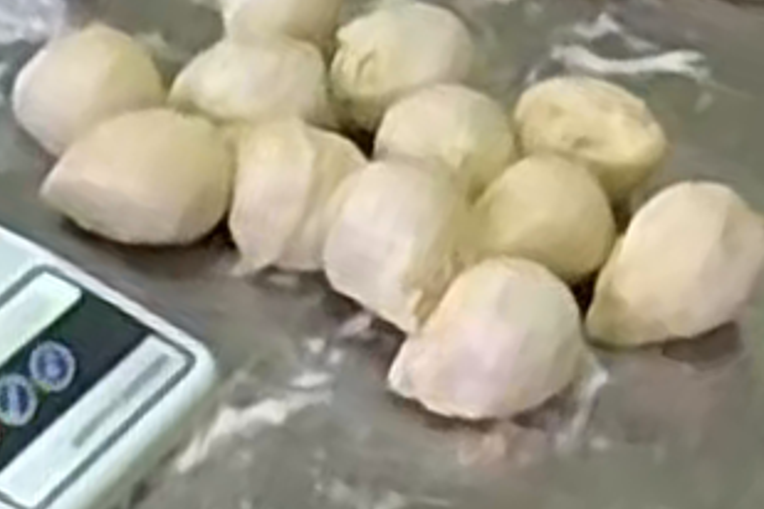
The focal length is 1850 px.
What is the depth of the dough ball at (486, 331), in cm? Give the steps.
Edge pixels: (393, 359), (583, 359)
Physical size ≈ 5.3 cm
Size in the image = 583 - 393 = 190 px
Distance from the camera = focal length * physical size / size in the image = 1850 * 5.3 / 190 = 51.6 cm
